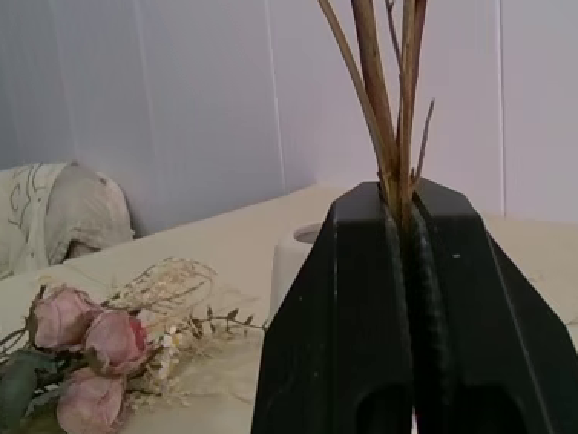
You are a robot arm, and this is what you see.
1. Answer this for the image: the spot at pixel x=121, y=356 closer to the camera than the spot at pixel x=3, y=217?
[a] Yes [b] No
[a]
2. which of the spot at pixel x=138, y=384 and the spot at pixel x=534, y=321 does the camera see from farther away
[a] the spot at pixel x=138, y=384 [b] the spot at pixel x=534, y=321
[a]
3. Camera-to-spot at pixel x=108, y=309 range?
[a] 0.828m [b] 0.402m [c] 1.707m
[b]
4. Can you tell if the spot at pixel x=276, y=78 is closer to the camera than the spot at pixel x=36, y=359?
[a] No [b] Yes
[a]
